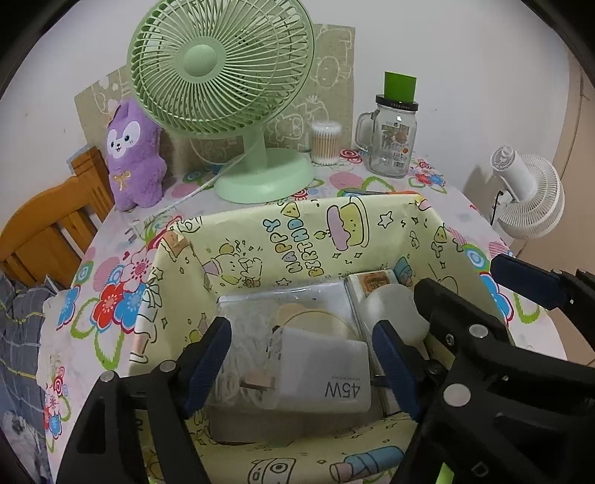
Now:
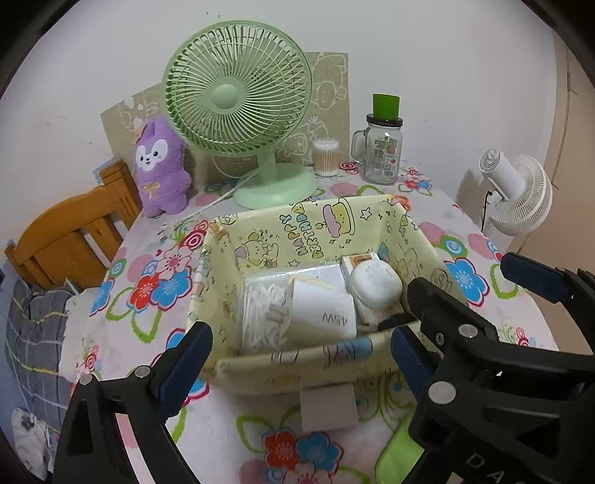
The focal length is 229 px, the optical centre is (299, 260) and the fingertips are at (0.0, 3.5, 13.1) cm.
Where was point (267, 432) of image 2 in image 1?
out of view
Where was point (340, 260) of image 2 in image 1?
[345, 278]
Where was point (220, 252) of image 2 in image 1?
[179, 272]
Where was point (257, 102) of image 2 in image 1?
[241, 67]
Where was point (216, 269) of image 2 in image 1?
[171, 298]
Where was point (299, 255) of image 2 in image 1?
[291, 272]
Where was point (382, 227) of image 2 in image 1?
[405, 237]
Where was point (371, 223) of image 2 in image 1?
[391, 232]
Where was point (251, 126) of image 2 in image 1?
[233, 98]
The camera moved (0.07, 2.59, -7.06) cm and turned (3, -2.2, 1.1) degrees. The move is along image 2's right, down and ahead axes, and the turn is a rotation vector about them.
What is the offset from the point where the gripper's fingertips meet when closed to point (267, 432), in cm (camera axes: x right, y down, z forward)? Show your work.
Same point in image 1: out of view, so can't triangulate
Estimated depth ≈ 16.2 cm
Right of the camera ≈ -2.9 cm
Down from the camera ≈ 15.5 cm
Offset = (right, down, depth) - fingertips = (-2.9, 15.5, 16.2) - (0.0, 3.5, 13.1) = (-2.9, 12.0, 3.1) cm
Would the fingertips close on that exact spot? no
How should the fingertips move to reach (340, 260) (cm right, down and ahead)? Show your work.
Same point in image 1: (345, 278)
Lens distortion: small
Corrected for the turn = (345, 278) rotated by (-3, 2.2, -1.1) degrees = (355, 289)
Parallax in y = 289 - 260 = 29 px
Pixels from centre = 289 - 260 = 29 px
Depth = (focal length × move down - pixels from centre × move ahead) / parallax = (229 × 2.59 - 29 × (-7.06)) / 29 = (593.11 - (-204.74)) / 29 = 797.85 / 29 = 27.5 cm
Right of the camera = (x - centre x) × depth / focal length = (340 - 299) × 27.5 / 229 = 4.9 cm
Down from the camera = (y - centre y) × depth / focal length = (260 - 260) × 27.5 / 229 = 0.0 cm
Offset = (right, down, depth) - fingertips = (4.9, 0.0, 27.5) - (0.0, 3.5, 13.1) = (4.9, -3.5, 14.4) cm
Would the fingertips close on that exact spot? no
